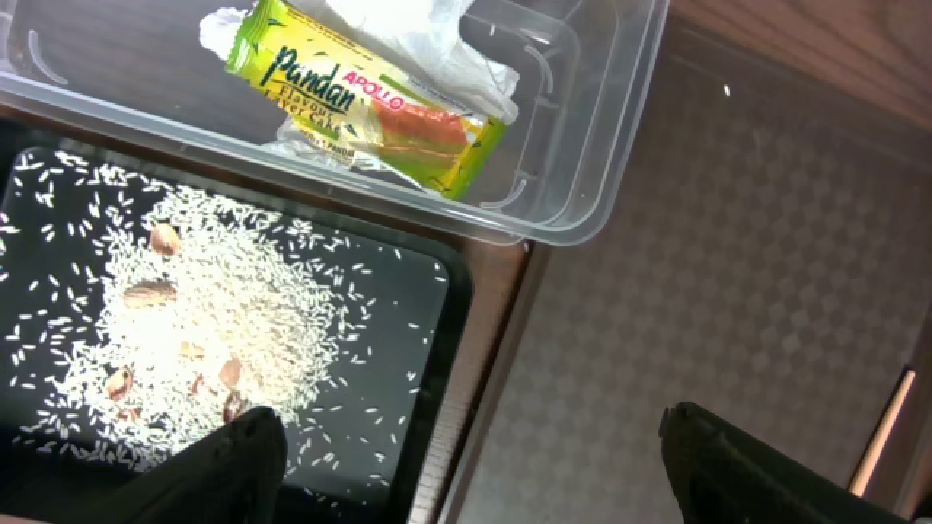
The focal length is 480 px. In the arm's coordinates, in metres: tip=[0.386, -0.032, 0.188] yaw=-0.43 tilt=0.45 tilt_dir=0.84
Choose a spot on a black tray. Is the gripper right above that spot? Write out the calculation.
Black tray: pixel (423, 299)
Going straight down, the gripper lands at: (422, 309)
Error right in the image ~ 0.000 m
Error up in the image ~ 0.007 m
Image right, in the arm's axes = (cos(yaw), sin(yaw)) = (cos(-0.43), sin(-0.43)) = (0.909, -0.417)
Image up, in the arm's axes = (-sin(yaw), cos(yaw)) = (0.417, 0.909)
Move = error right * image right + error up * image up = 0.000 * (0.909, -0.417) + 0.007 * (0.417, 0.909) = (0.003, 0.006) m
New position = tip + move = (0.386, -0.032) + (0.003, 0.006) = (0.389, -0.026) m
Distance to move = sqrt(0.003**2 + 0.006**2) = 0.007 m
Lined up (within 0.02 m)? 0.007 < 0.02, so yes
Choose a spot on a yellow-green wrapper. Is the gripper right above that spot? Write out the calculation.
Yellow-green wrapper: pixel (364, 109)
Going straight down, the gripper lands at: (422, 309)
Error right in the image ~ -0.033 m
Error up in the image ~ 0.109 m
Image right, in the arm's axes = (cos(yaw), sin(yaw)) = (cos(-0.43), sin(-0.43)) = (0.909, -0.417)
Image up, in the arm's axes = (-sin(yaw), cos(yaw)) = (0.417, 0.909)
Move = error right * image right + error up * image up = -0.033 * (0.909, -0.417) + 0.109 * (0.417, 0.909) = (0.015, 0.113) m
New position = tip + move = (0.386, -0.032) + (0.015, 0.113) = (0.401, 0.081) m
Distance to move = sqrt(0.015**2 + 0.113**2) = 0.114 m
Lined up (within 0.02 m)? 0.114 >= 0.02, so no
